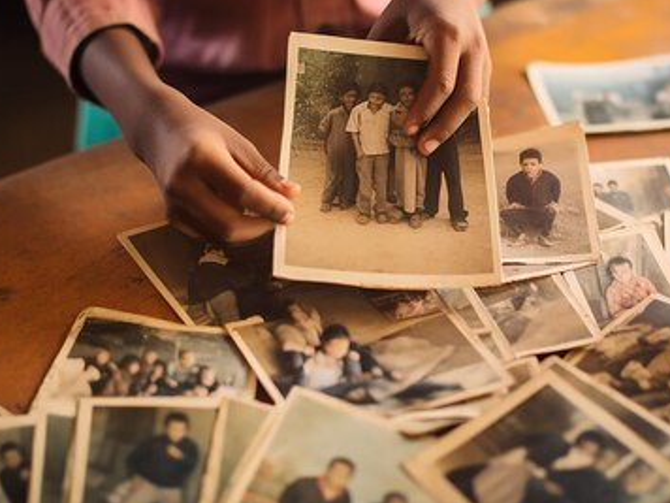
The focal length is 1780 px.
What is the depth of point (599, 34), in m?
1.324
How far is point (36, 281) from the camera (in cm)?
105.7
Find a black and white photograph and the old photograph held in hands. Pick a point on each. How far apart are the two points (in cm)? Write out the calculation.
Black and white photograph: pixel (366, 353), depth ≈ 100.2 cm
Old photograph held in hands: pixel (360, 176), depth ≈ 105.9 cm
Gap in the image plane ≈ 10.0 cm
Depth gap = 105.9 - 100.2 = 5.7 cm
Distance = √(gap in the image plane² + depth gap²) = √(10.0² + 5.7²) = 11.5 cm
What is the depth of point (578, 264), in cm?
107.0
